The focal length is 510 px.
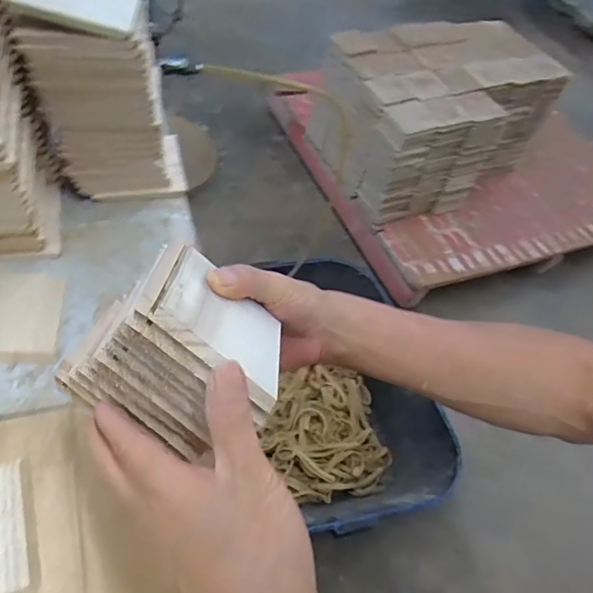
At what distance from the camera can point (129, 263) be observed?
49.6 centimetres

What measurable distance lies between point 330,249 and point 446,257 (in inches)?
12.60

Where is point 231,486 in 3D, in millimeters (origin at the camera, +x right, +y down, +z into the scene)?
(-30, 86, 222)

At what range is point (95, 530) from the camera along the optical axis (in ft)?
1.092

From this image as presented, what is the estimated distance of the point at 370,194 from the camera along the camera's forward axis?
4.594 ft

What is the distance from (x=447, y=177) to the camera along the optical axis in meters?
1.456

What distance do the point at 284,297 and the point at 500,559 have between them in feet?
3.241

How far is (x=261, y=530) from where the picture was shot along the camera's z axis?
21.5cm

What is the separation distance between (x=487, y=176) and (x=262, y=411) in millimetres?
1605

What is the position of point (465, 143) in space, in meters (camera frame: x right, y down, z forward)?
(0.410, -0.377, 1.377)

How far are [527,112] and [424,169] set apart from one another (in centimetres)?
40.7

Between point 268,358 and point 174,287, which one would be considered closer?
point 174,287

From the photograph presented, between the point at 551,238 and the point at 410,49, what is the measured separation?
0.671 meters

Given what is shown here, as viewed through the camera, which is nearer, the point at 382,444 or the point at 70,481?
the point at 70,481

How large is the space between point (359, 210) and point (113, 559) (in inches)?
49.40

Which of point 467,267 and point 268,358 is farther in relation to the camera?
point 467,267

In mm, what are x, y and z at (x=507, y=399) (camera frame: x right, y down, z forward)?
(149, 76, 394)

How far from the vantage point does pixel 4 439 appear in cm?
35.7

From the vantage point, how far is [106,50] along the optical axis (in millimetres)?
400

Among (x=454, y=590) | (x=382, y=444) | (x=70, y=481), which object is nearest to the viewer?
(x=70, y=481)

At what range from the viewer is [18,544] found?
12.52 inches

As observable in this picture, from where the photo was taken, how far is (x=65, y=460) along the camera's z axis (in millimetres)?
354

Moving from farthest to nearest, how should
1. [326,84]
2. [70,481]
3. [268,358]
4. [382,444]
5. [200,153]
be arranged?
1. [200,153]
2. [326,84]
3. [382,444]
4. [70,481]
5. [268,358]
